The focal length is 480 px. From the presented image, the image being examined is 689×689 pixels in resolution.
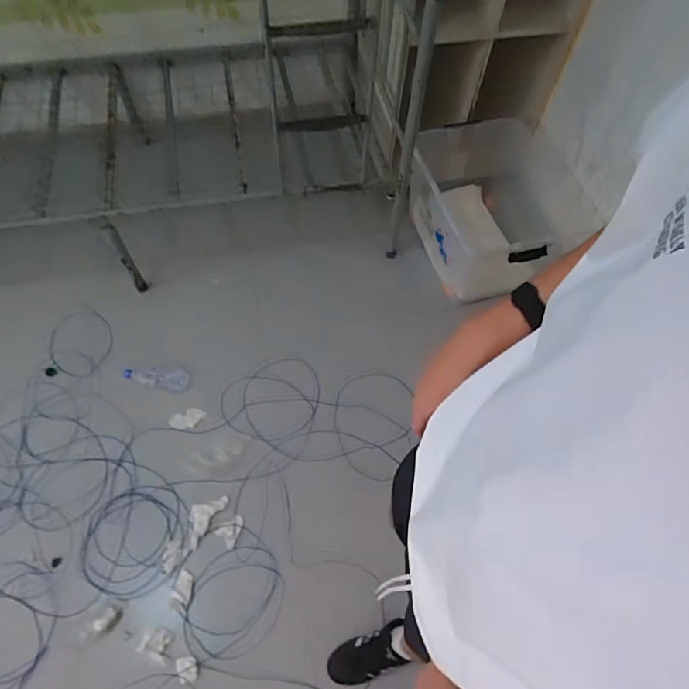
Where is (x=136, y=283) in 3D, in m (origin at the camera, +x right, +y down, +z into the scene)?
(-0.842, -0.246, 1.936)

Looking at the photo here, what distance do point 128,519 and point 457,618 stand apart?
1360mm

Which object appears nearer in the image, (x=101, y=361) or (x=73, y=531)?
(x=73, y=531)

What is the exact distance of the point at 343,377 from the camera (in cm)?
174.8

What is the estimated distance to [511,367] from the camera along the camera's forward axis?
0.468 m

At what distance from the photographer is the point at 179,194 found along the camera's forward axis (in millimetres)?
1704

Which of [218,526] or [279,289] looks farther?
[279,289]

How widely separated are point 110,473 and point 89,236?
824 millimetres

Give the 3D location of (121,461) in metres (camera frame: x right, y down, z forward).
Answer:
(-0.733, 0.382, 1.570)

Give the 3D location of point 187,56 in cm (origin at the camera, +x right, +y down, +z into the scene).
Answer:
(-77.3, -141.8, 235.8)

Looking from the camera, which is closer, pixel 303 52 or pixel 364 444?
pixel 364 444

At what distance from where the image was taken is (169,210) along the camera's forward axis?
5.543 feet

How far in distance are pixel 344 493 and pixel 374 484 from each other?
0.339ft

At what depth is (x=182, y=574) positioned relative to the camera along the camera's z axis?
1.390 metres

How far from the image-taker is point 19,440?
163.4 cm

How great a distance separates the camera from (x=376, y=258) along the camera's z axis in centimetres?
214.4

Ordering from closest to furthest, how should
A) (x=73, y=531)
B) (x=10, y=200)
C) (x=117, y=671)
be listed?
(x=117, y=671) → (x=73, y=531) → (x=10, y=200)

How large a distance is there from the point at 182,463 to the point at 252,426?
0.252 m

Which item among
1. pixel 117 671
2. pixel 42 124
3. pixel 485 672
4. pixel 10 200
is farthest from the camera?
pixel 42 124

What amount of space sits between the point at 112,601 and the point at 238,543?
0.369 meters

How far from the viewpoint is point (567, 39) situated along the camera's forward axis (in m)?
1.886

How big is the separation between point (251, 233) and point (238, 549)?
3.842 ft

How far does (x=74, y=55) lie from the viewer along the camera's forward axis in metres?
2.253
